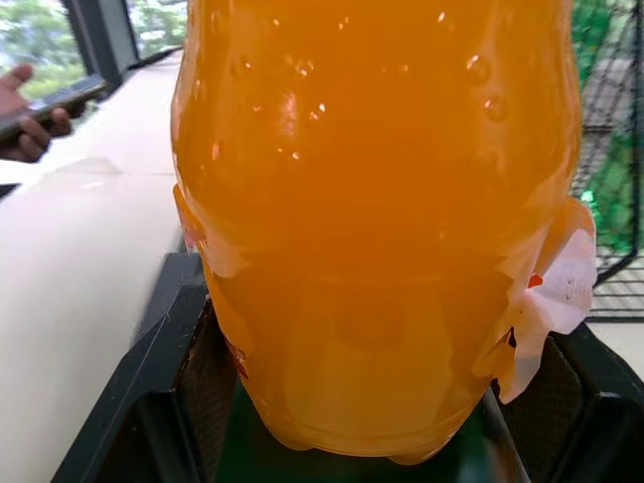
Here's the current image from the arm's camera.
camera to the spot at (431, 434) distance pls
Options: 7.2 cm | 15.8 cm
7.2 cm

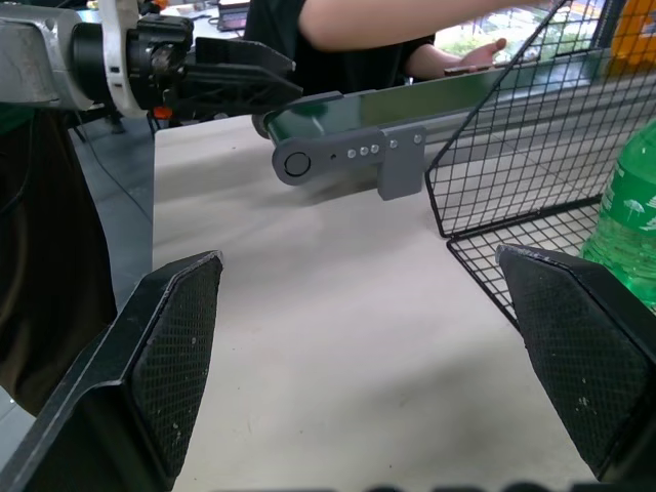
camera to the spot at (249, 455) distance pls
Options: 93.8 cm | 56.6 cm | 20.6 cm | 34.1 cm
20.6 cm

